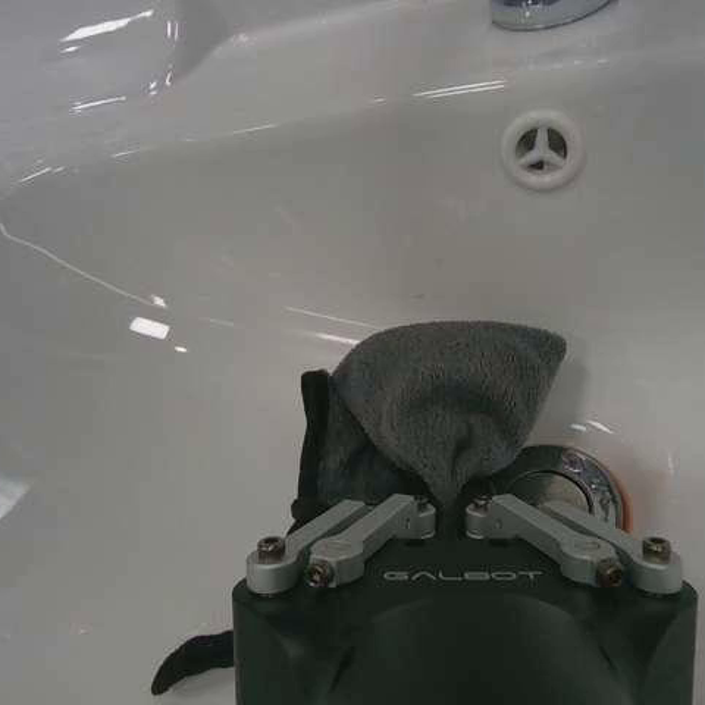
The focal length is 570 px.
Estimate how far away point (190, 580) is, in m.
0.241
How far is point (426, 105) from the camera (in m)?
0.202
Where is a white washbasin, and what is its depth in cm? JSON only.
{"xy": [181, 246], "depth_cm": 26.1}
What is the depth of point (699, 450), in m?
0.212
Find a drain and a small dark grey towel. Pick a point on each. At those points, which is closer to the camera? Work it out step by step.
Drain: at (544, 153), depth ≈ 19.6 cm
Small dark grey towel: at (432, 403), depth ≈ 17.4 cm
Compare the depths: 17.4 < 19.6
Closer: small dark grey towel
